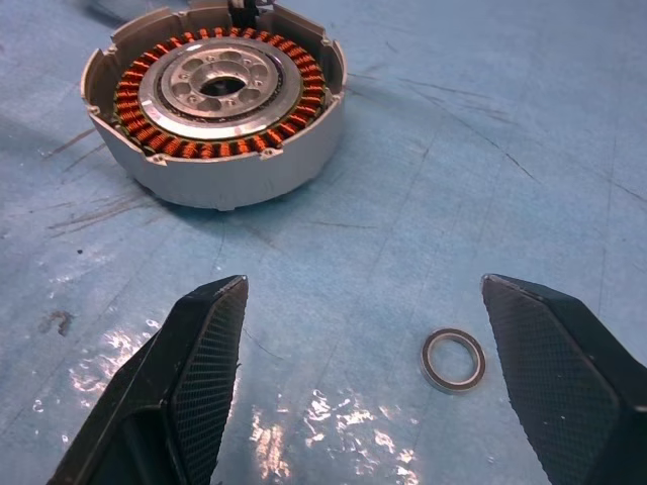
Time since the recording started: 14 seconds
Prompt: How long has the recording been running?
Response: It has been running for 14 seconds.

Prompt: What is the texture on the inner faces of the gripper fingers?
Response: They are covered in a fine ridged, grid-like texture.

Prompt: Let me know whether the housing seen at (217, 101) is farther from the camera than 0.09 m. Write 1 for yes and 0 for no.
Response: 1

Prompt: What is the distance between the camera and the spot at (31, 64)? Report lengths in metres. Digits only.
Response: 0.200

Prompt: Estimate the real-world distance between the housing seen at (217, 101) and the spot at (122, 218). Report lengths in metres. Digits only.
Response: 0.059

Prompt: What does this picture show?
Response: A gripper's two black fingers reach over a scuffed blue surface with a small metal ring between them and an open motor with copper windings further back.

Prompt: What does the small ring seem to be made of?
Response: Metal

